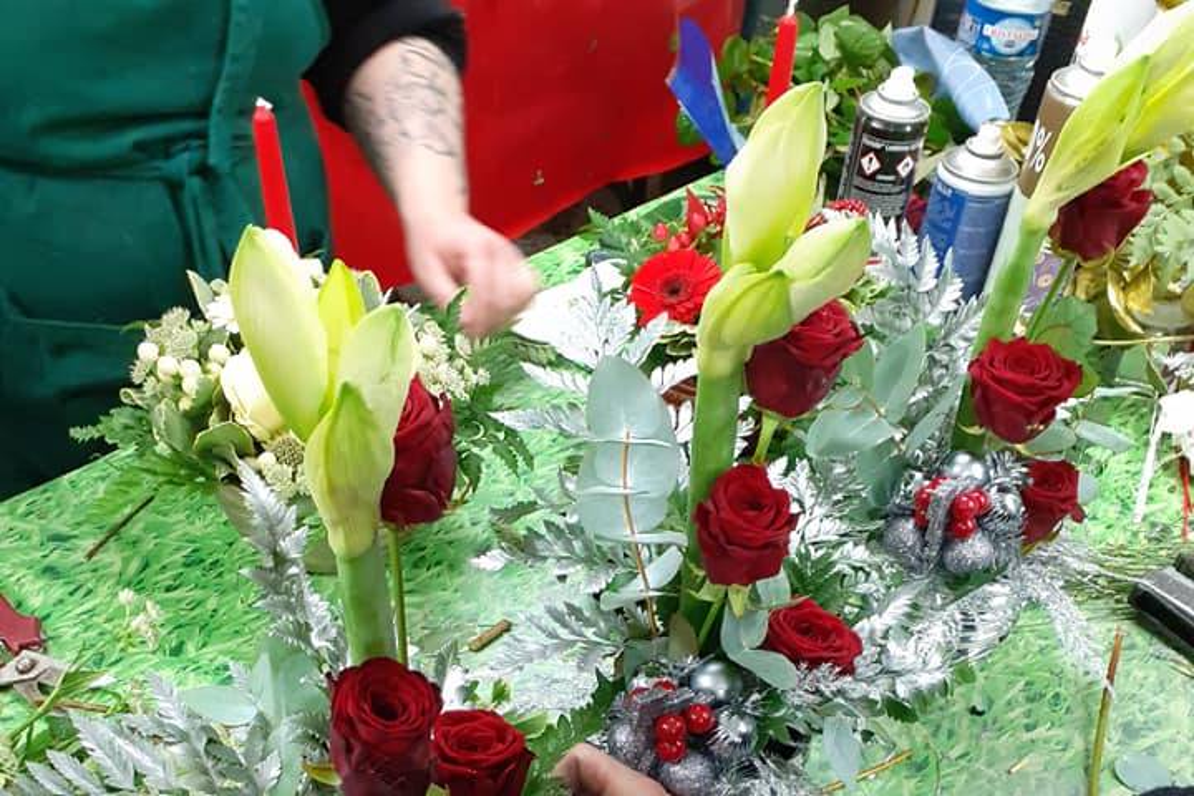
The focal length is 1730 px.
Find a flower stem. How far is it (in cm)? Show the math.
Position in the image: (710, 461)
Opposite edges: (690, 624), (723, 375)
Size in pixels = sqrt((723 - 690)^2 + (624 - 375)^2) = 251 px
True size ≈ 16.4 cm
Distance from the camera = focal length * true size / size in pixels = 1730 * 16.4 / 251 = 113.0 cm
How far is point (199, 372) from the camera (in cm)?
146.8
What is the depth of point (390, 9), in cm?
179.5
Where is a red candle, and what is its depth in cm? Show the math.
Position in the image: (272, 173)
Opposite edges: (259, 98), (296, 249)
Size in pixels = sqrt((296 - 259)^2 + (249 - 98)^2) = 155 px
True size ≈ 12.0 cm
Distance from the camera = focal length * true size / size in pixels = 1730 * 12.0 / 155 = 133.9 cm
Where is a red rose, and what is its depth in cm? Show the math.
Position in the image: (422, 461)
Opposite edges: (412, 524), (430, 393)
Size in pixels = sqrt((430 - 412)^2 + (524 - 393)^2) = 132 px
True size ≈ 8.0 cm
Distance from the camera = focal length * true size / size in pixels = 1730 * 8.0 / 132 = 104.8 cm
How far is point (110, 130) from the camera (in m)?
1.688
